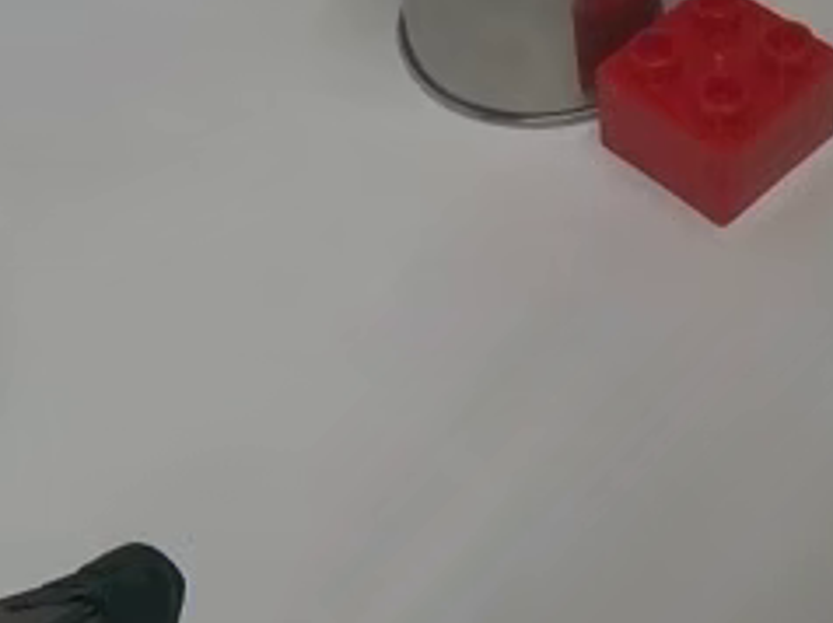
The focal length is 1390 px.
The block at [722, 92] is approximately four centimetres in width.
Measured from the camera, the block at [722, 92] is twenty-four centimetres away.
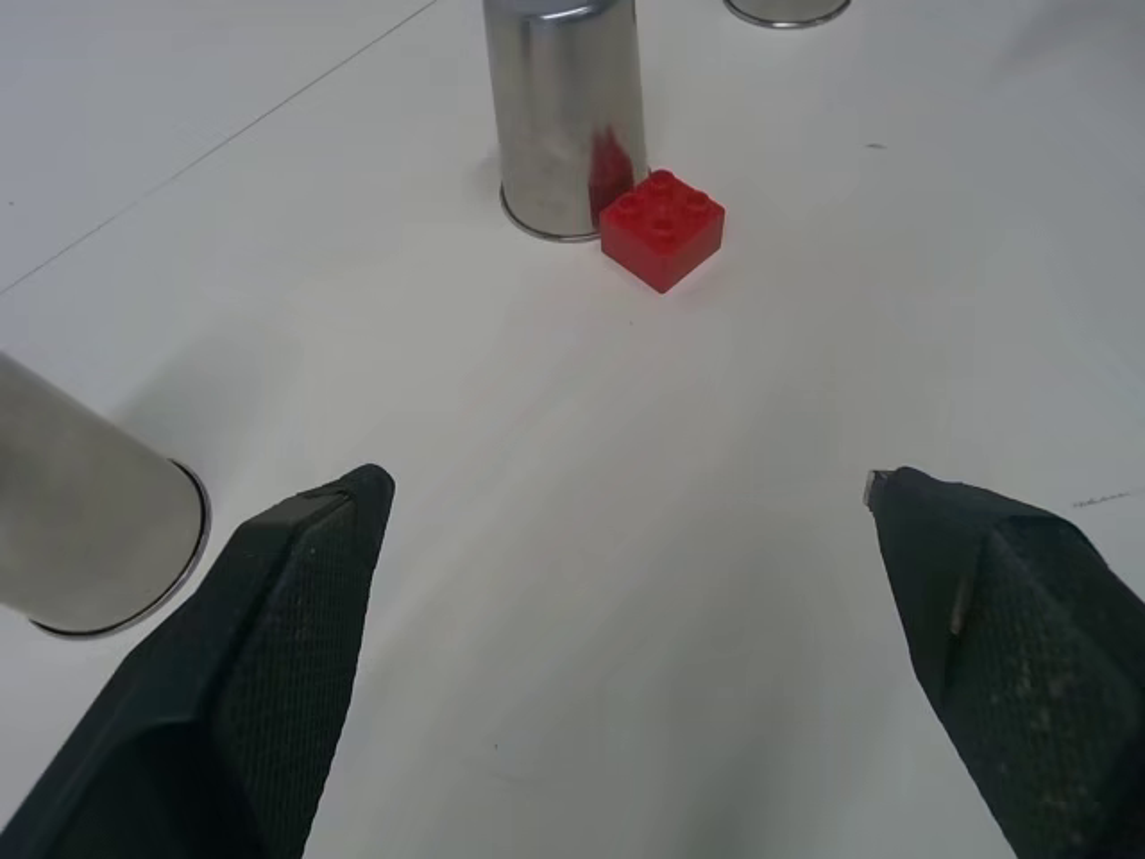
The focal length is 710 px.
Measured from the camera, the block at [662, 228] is twenty-four centimetres away.
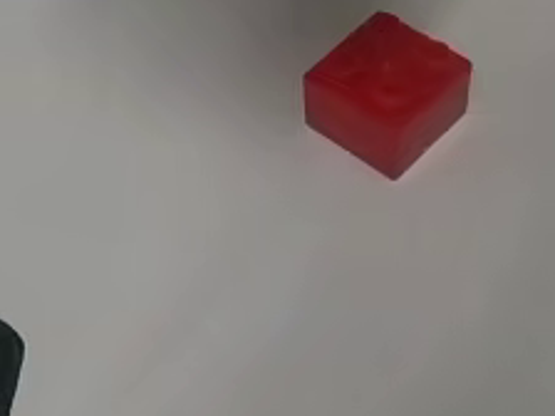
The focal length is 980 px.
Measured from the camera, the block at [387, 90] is twenty-five centimetres away.
